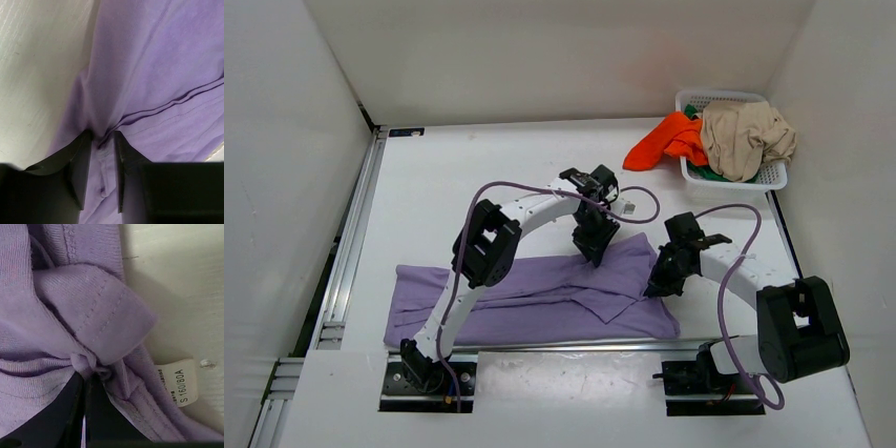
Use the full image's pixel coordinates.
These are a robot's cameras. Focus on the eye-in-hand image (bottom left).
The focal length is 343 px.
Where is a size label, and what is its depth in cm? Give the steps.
Pixel: (177, 383)
Edge pixels: (165, 387), (197, 380)
Size in the image = sqrt((197 - 165)^2 + (387 - 380)^2) = 33 px
Actual size: about 1.2 cm
Distance from the camera = focal length * actual size / size in the image = 343 * 1.2 / 33 = 12.5 cm
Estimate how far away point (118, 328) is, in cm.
11.7
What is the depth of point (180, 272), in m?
0.10
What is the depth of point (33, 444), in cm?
7.3
